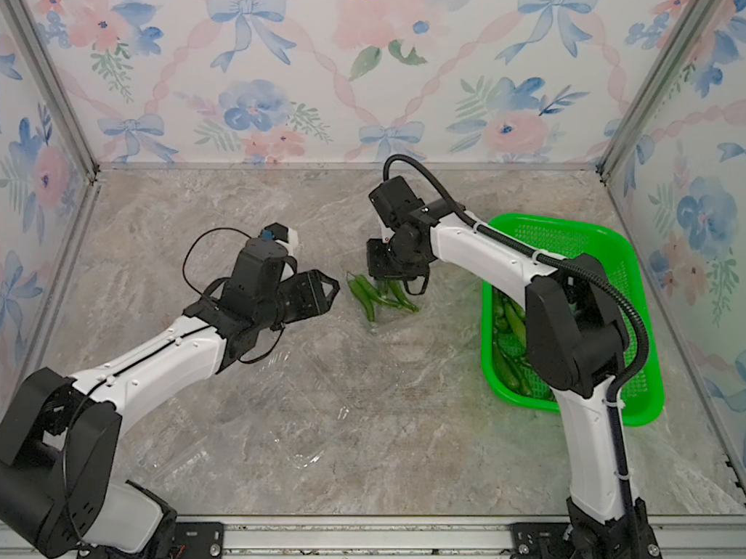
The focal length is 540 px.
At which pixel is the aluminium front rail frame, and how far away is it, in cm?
(260, 553), 77.4 cm
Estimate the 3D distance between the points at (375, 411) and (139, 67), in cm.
78.2
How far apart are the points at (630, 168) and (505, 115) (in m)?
0.308
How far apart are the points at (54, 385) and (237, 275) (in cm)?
25.9
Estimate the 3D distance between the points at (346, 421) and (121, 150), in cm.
78.0
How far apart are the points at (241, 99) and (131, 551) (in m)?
0.817
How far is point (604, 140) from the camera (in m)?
1.215
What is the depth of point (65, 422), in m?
0.486
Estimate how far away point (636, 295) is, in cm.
92.1
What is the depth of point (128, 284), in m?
1.035
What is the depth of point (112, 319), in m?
0.988
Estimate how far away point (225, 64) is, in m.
1.069
